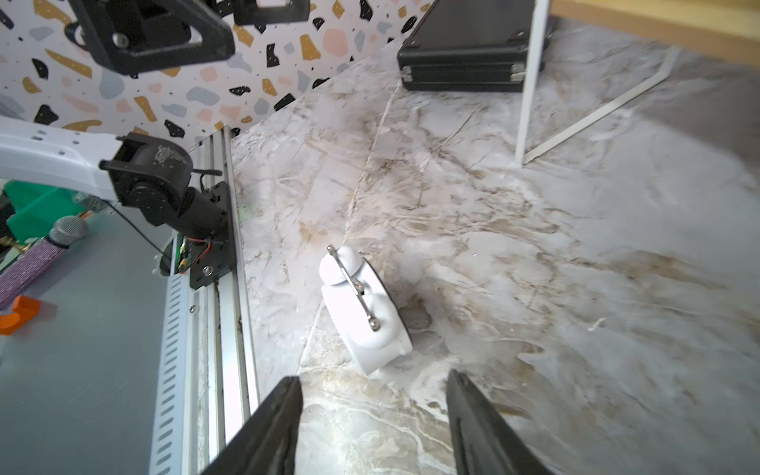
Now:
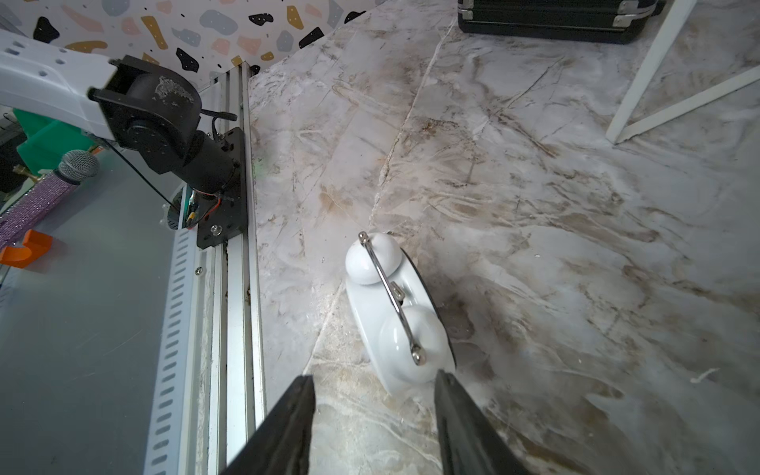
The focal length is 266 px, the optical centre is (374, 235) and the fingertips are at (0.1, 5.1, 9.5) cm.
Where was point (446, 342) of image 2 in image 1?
[397, 316]
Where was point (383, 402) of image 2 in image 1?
[363, 392]
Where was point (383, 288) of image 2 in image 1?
[348, 284]
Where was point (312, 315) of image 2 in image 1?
[298, 331]
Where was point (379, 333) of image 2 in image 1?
[351, 327]
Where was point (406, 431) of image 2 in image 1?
[383, 412]
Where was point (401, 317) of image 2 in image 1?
[361, 301]
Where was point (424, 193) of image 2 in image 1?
[385, 218]
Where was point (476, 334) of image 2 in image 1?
[433, 323]
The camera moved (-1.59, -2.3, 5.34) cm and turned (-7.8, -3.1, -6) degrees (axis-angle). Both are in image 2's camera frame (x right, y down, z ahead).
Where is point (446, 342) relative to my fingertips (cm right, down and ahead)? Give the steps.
In image 1: (397, 316)
Lens distortion: small
Without the rotation = (397, 316) rotated by (7.8, 3.1, 6) degrees = (404, 281)
Disparity in y = 281 - 342 = -61 px
Pixels from centre = 281 - 235 = 46 px
Depth = (focal length · move down - pixels from centre · move ahead) / disparity = (266 · (-2.3) - 46 · 5.34) / (-61) = (-611.8 - 245.64) / (-61) = -857.44 / (-61) = 14.1 cm
Right of the camera ≈ 3.8 cm
Down from the camera ≈ 5.3 cm
Offset = (right, down, depth) - fingertips = (3.8, 5.3, 14.1) - (0.1, 5.1, 9.5) = (3.7, 0.2, 4.6) cm
Between the fingers? no
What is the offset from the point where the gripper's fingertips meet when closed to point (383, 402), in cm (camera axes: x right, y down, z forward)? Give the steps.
In image 1: (363, 392)
Lens distortion: small
Without the rotation = (363, 392) rotated by (7.8, 3.1, 6) degrees = (364, 345)
Disparity in y = 345 - 402 = -57 px
Pixels from centre = 345 - 235 = 110 px
Depth = (focal length · move down - pixels from centre · move ahead) / disparity = (266 · (-2.3) - 110 · 5.34) / (-57) = (-611.8 - 587.4) / (-57) = -1199.2 / (-57) = 21.0 cm
Right of the camera ≈ 0.7 cm
Down from the camera ≈ 12.2 cm
Offset = (right, down, depth) - fingertips = (0.7, 12.2, 21.0) - (0.1, 5.1, 9.5) = (0.6, 7.1, 11.5) cm
Between the fingers? no
